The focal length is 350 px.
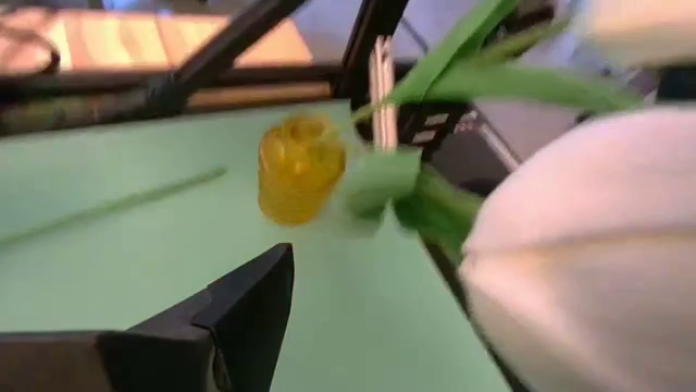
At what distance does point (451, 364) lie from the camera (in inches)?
12.23

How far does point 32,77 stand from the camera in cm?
30.0

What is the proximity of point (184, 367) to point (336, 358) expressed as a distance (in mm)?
255

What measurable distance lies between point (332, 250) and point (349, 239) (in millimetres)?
23

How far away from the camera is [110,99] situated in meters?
0.319

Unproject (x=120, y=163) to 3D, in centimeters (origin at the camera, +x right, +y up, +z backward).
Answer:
(-20.0, 3.1, -30.1)

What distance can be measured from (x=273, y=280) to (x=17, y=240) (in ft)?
0.904

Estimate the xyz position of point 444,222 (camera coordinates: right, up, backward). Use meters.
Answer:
(0.031, -0.008, -0.118)

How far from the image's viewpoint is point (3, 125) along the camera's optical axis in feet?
0.917

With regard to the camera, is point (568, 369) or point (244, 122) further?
point (244, 122)

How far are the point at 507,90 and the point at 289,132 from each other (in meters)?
0.171

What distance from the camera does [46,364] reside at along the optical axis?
0.118 ft

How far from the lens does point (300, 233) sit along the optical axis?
1.093 feet

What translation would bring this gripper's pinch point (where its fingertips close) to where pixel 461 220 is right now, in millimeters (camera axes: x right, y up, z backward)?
(25, 12, -2)

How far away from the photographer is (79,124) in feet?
0.996

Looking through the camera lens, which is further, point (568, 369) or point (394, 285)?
point (394, 285)

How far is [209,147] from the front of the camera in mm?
342

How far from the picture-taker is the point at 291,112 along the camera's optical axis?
40.1 centimetres

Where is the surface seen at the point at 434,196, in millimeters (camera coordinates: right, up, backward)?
(28, 1, -118)

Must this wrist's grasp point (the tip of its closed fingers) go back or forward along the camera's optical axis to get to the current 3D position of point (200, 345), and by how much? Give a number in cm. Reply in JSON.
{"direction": "back", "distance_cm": 5.5}

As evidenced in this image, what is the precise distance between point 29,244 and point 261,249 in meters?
0.164

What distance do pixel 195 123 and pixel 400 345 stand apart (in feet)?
0.939

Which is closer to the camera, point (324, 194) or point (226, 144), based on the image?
point (324, 194)

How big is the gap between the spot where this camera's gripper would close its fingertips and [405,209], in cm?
2.6

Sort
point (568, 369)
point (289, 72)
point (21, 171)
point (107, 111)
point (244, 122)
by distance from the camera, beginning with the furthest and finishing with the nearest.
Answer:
point (289, 72), point (244, 122), point (107, 111), point (21, 171), point (568, 369)

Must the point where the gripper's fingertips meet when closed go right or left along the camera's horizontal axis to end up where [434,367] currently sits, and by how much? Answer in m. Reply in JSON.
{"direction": "right", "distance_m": 0.062}

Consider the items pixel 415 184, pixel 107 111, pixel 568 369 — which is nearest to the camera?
pixel 568 369
